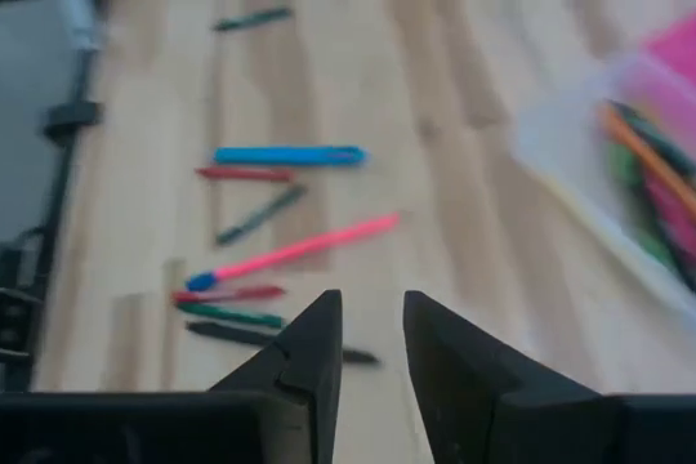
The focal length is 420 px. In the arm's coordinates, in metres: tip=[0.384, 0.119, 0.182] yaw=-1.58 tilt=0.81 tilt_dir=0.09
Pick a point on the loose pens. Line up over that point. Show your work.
Loose pens: at (294, 245)
Spot straight below the gripper: (376, 385)
Gap right in the image: about -0.061 m
Gap up in the image: about 0.105 m
Image right, in the arm's axes = (cos(yaw), sin(yaw)) = (cos(-1.58), sin(-1.58)) = (-0.009, -1.000)
Image up, in the arm's axes = (-sin(yaw), cos(yaw)) = (1.000, -0.009)
Move = gap right * image right + gap up * image up = -0.061 * (-0.009, -1.000) + 0.105 * (1.000, -0.009) = (0.106, 0.060) m
Goal = tip + move = (0.384, 0.119) + (0.106, 0.060) = (0.490, 0.179) m
Distance to move = sqrt(0.106^2 + 0.060^2) = 0.122 m
Lined up before moving (within 0.02 m)? 0.122 >= 0.02, so no
